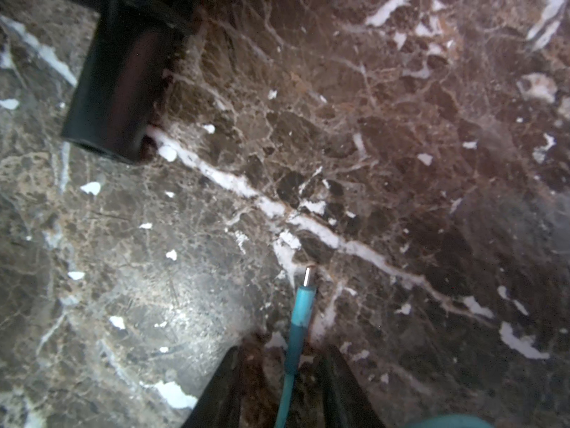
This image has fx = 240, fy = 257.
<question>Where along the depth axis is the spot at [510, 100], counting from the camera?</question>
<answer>10.8 centimeters.</answer>
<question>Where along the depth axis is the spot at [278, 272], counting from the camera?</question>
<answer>10.0 centimeters.</answer>
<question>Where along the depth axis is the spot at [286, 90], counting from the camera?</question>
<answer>10.9 centimeters.</answer>
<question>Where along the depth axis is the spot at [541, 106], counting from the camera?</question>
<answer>10.7 centimeters.</answer>
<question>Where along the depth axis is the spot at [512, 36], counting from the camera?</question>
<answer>11.1 centimeters.</answer>
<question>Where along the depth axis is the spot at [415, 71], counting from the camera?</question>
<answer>10.9 centimeters.</answer>
